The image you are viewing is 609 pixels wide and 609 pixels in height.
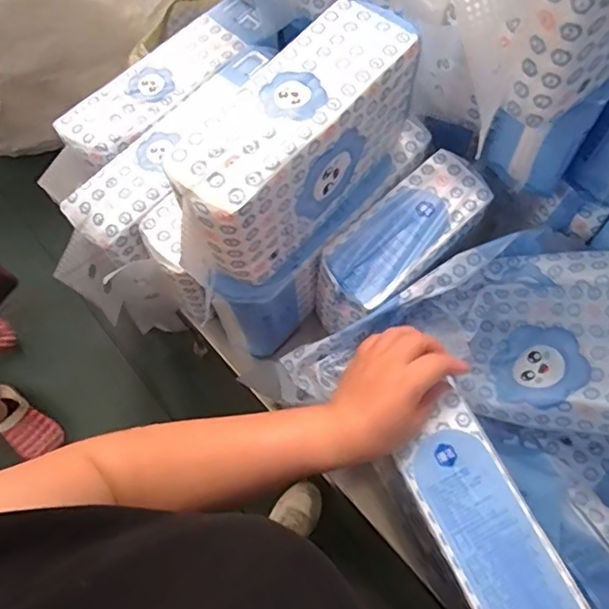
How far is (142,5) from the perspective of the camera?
4.539ft

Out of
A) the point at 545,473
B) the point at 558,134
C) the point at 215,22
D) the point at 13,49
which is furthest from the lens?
the point at 13,49

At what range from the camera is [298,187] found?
49.6 cm

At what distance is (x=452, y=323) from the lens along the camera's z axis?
619 millimetres

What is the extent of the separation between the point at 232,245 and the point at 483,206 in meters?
0.29

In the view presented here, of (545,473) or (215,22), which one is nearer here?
(545,473)

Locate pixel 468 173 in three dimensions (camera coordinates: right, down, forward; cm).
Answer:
(18.5, -14.8, 61.9)

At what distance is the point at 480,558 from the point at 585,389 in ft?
0.65

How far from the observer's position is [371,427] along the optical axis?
465 mm

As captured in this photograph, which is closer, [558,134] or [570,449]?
[558,134]

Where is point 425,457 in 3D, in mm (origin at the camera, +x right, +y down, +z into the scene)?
(112, 141, 512)

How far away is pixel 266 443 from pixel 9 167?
1.46m

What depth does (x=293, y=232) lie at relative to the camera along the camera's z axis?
0.55 meters

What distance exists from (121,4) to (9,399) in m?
0.99

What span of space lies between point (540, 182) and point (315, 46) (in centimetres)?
27.2

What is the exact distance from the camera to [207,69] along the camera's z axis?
674 mm

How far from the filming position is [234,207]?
0.44m

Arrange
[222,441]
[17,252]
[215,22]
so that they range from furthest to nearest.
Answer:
[17,252]
[215,22]
[222,441]

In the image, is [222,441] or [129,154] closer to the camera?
[222,441]

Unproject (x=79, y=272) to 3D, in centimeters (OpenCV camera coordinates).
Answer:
(-25.1, -3.7, 62.8)

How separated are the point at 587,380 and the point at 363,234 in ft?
0.90

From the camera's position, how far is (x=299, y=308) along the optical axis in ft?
2.23

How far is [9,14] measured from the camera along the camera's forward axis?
1174 mm
